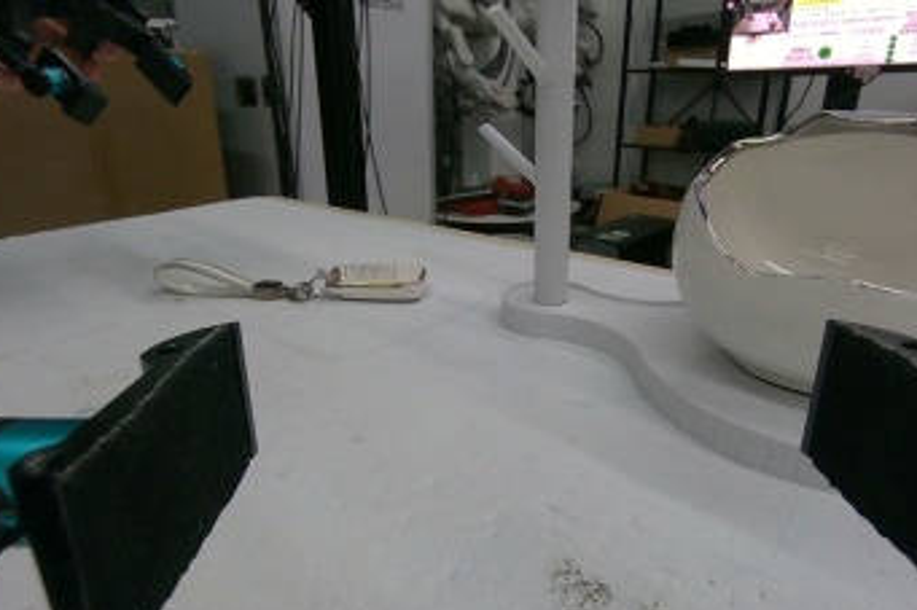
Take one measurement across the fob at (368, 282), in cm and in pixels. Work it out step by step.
Actual size ~ 6.5 cm
Edges: (326, 282), (423, 282)
Apparent size = 423 - 326 = 97 px
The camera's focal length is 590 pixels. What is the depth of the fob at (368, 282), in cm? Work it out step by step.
Depth = focal length * actual size / apparent size = 590 * 6.5 / 97 = 39.5 cm
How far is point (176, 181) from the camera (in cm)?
193.5
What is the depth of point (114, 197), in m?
1.831
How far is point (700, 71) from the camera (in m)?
2.688
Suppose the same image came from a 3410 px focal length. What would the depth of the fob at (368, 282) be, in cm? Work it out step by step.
Depth = focal length * actual size / apparent size = 3410 * 6.5 / 97 = 228.5 cm
